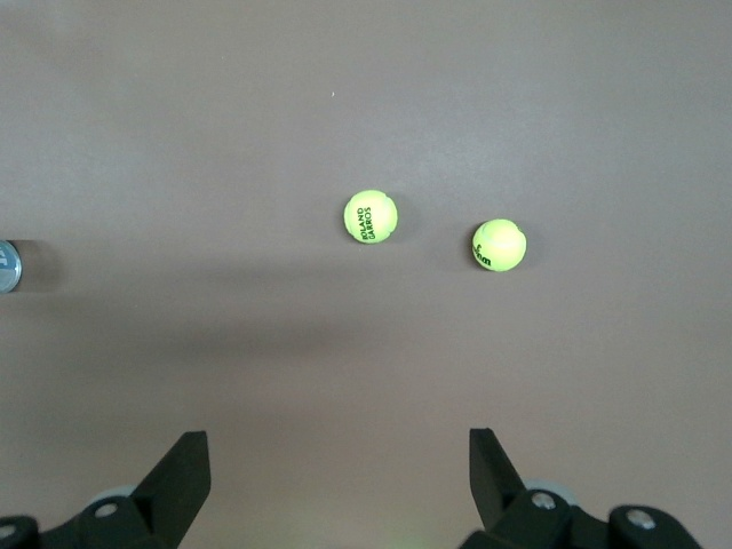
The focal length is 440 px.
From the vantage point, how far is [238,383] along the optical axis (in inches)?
25.67

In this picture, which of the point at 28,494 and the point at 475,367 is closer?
the point at 475,367

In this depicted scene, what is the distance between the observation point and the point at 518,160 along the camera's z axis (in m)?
0.592

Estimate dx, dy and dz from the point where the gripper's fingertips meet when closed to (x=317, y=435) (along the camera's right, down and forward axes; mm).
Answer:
(-66, 179, 499)

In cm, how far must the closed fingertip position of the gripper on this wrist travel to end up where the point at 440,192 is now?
48.3

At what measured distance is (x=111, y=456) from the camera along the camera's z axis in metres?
0.676

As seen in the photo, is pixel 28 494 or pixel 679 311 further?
pixel 28 494

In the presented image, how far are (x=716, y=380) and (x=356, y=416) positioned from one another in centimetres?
52.6

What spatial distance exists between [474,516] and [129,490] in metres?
0.538

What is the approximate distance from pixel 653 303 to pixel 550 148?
265 millimetres

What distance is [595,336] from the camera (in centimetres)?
62.9

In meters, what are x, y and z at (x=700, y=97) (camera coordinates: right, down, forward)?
(0.434, -0.234, 0.573)

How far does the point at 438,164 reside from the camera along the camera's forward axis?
1.953 ft

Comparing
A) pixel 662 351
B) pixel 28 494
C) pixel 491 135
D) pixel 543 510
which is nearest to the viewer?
pixel 543 510

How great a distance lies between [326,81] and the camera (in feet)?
1.903

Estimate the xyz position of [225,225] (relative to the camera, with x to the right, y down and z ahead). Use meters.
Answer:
(-0.198, -0.070, 0.614)

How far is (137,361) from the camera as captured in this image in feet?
2.131

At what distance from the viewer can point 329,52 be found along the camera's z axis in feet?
1.884

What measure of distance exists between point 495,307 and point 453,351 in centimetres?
8.8

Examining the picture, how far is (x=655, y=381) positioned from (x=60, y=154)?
901mm

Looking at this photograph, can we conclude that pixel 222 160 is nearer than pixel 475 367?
Yes

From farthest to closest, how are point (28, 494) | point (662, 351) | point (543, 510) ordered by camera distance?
point (28, 494), point (662, 351), point (543, 510)

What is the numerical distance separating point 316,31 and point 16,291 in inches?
22.11

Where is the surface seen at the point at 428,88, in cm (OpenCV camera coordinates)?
(7.8, -24.7, 57.9)

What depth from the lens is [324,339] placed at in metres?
0.638

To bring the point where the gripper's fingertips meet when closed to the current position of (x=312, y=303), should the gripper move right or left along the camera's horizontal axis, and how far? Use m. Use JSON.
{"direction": "left", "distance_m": 0.068}

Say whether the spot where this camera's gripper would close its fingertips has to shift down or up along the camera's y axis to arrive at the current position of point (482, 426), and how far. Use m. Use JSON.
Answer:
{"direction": "down", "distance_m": 0.162}
